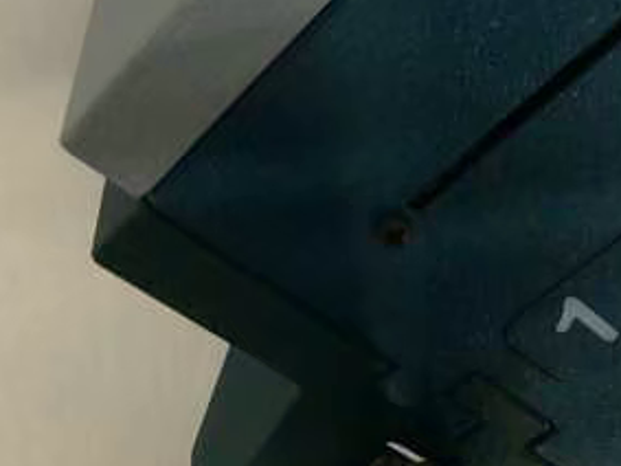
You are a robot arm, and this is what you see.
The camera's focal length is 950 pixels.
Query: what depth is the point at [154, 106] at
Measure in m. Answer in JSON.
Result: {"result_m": 0.089}
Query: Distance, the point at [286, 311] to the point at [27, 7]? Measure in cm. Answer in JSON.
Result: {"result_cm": 9.1}
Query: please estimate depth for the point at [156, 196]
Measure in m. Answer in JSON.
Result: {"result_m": 0.096}
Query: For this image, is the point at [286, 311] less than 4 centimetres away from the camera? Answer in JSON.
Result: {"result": false}
